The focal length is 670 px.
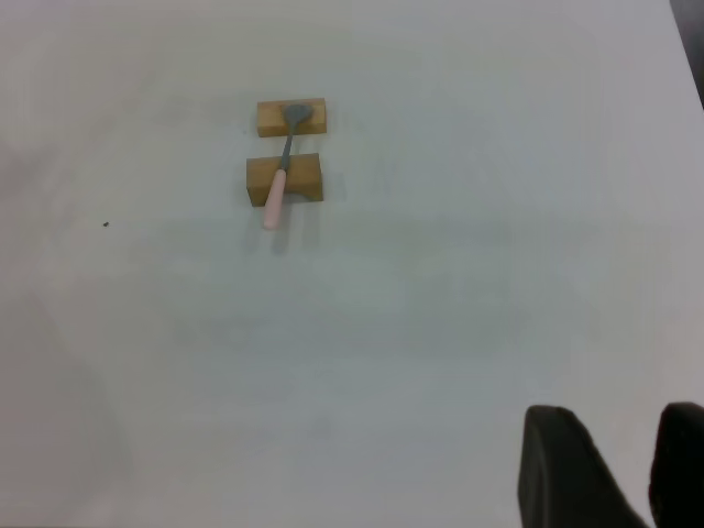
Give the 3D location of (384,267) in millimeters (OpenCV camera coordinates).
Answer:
(30, -1, 529)

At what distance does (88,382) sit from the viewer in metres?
0.493

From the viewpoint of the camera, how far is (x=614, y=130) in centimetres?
58.5

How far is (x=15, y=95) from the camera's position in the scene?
0.633m

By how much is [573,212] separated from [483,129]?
0.361 ft

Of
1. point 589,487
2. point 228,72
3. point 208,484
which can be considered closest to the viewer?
point 589,487

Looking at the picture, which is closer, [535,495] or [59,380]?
[535,495]

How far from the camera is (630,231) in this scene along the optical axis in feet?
1.759

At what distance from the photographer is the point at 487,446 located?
460 millimetres

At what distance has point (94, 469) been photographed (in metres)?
0.463

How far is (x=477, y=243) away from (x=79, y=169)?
0.348 meters

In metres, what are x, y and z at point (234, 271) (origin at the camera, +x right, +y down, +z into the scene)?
(-0.089, 0.001, 0.533)

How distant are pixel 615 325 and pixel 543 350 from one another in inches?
2.28

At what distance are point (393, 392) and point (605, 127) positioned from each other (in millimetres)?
306

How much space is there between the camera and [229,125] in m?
0.605

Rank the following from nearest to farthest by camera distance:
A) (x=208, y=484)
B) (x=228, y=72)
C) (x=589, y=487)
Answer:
(x=589, y=487) → (x=208, y=484) → (x=228, y=72)

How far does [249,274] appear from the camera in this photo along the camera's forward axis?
0.531 m

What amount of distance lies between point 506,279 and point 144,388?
11.17 inches

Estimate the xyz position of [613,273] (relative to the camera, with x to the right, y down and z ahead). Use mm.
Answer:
(206, 3, 519)

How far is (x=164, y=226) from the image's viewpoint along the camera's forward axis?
556 mm

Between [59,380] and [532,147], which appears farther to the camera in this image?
[532,147]

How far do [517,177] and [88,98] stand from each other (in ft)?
1.302
